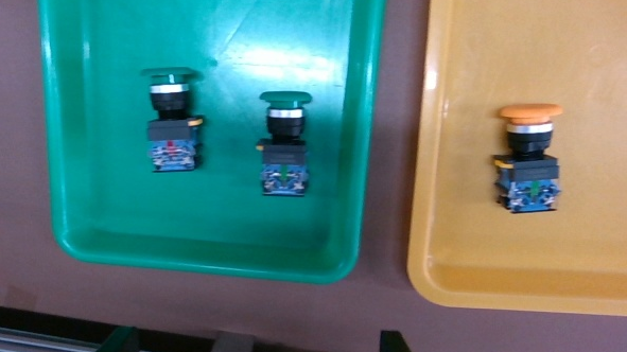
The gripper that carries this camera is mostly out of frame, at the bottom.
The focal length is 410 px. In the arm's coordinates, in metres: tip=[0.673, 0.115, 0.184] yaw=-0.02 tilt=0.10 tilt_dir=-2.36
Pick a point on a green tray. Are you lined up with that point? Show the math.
Green tray: pixel (262, 14)
Where the gripper would land: (291, 219)
Gap right in the picture ≈ -0.020 m
Gap up in the picture ≈ 0.165 m
Picture right, in the arm's axes = (cos(yaw), sin(yaw)) = (cos(-0.02), sin(-0.02)) = (1.000, -0.020)
Picture up, in the arm's axes = (-sin(yaw), cos(yaw)) = (0.020, 1.000)
Move = gap right × picture right + gap up × picture up = -0.020 × (1.000, -0.020) + 0.165 × (0.020, 1.000) = (-0.017, 0.165) m
Goal = tip + move = (0.673, 0.115) + (-0.017, 0.165) = (0.656, 0.280) m
Length of the move = √((-0.017)² + 0.165²) = 0.166 m
Lined up (within 0.02 m)? 0.166 ≥ 0.02, so no
